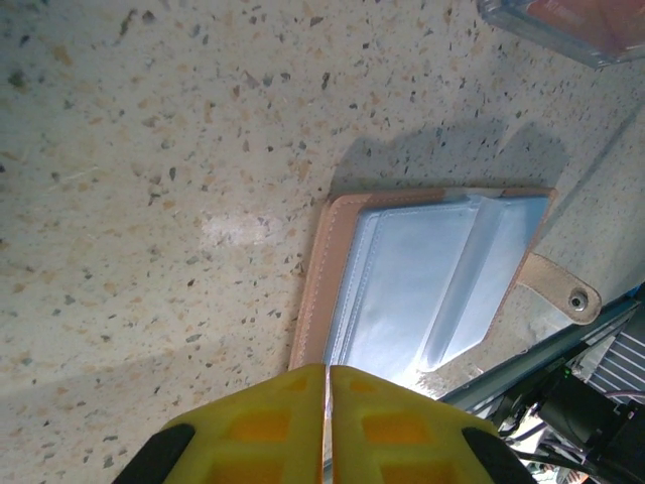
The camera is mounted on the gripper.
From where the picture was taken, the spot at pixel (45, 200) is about 7.8cm away.
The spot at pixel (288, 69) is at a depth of 9.6cm.
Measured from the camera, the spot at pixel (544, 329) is 35.7cm away.
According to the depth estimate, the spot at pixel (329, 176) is 11.9cm from the camera.
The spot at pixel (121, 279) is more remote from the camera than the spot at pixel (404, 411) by 2.6cm.
